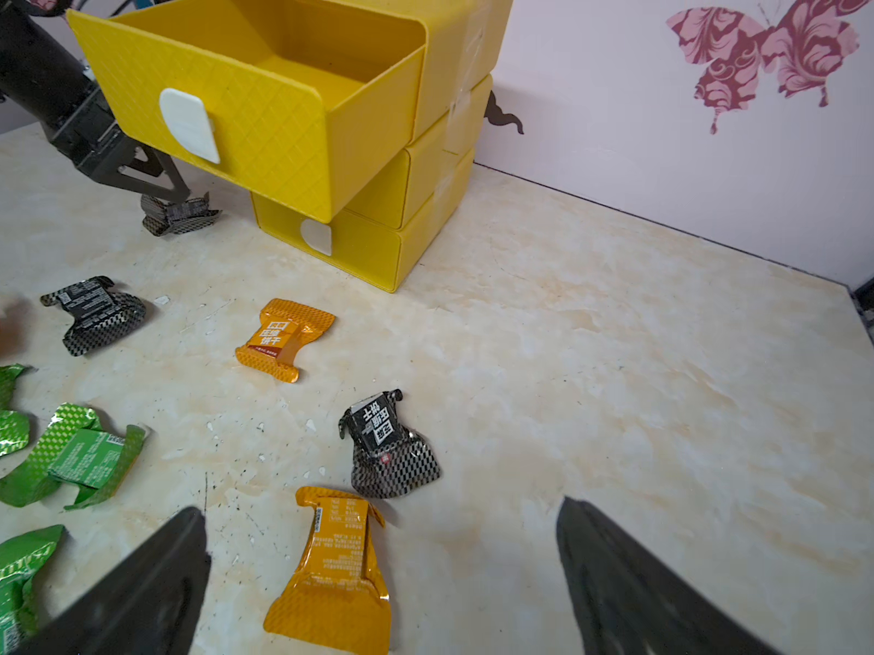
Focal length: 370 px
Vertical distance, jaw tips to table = 18 centimeters
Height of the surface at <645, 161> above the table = 5 centimeters
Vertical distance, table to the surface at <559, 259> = 0 centimeters
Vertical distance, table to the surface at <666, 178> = 4 centimeters
